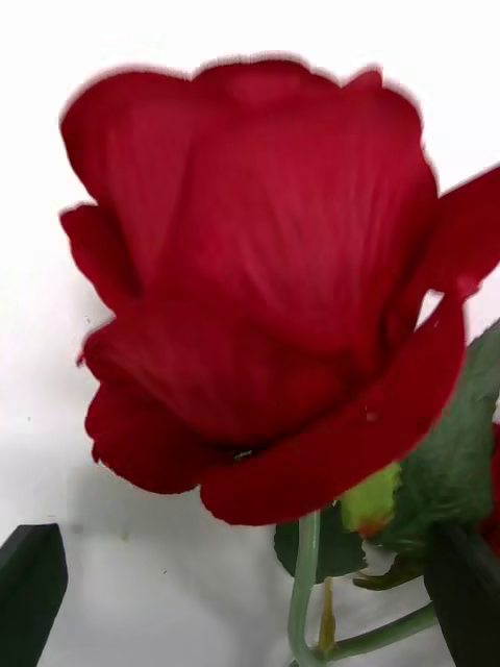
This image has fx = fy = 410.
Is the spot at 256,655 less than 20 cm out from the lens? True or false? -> True.
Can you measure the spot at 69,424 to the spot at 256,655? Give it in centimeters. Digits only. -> 10
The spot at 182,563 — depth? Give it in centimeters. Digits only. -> 13
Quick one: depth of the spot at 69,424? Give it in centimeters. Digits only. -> 12
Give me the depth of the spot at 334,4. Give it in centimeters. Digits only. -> 12
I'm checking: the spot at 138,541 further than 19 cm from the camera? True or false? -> False.
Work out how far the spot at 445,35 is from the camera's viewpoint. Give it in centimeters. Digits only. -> 12
